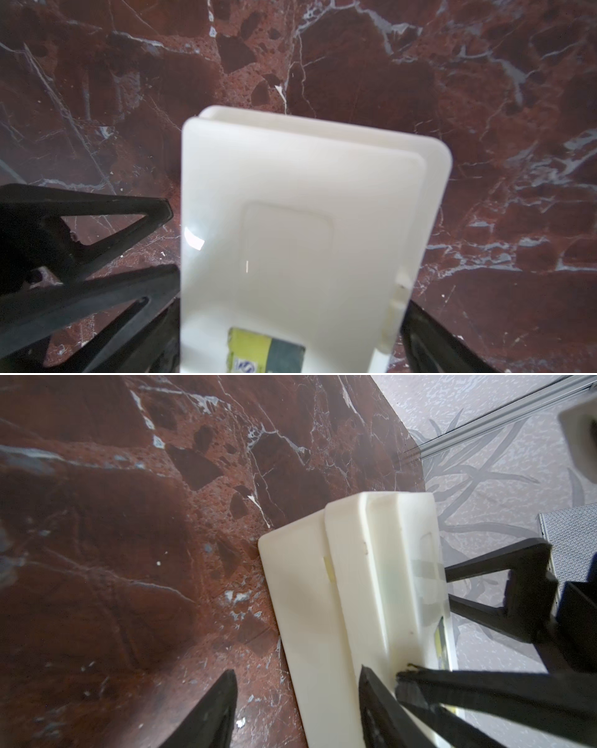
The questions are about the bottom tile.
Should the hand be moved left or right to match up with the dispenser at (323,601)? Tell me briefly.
The answer is right.
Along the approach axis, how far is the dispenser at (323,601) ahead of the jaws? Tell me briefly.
Something like 3.3 centimeters.
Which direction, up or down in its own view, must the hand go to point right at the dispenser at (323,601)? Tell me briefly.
Move up in the image.
